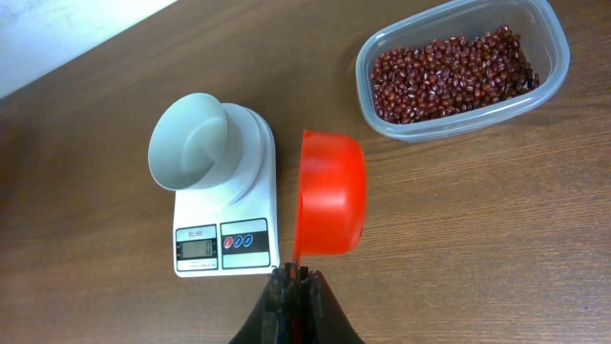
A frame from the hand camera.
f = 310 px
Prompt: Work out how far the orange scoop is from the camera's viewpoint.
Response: approximately 9.4 centimeters

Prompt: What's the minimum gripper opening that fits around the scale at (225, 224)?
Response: approximately 12.8 centimeters

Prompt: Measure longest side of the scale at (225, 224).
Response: approximately 21.6 centimeters

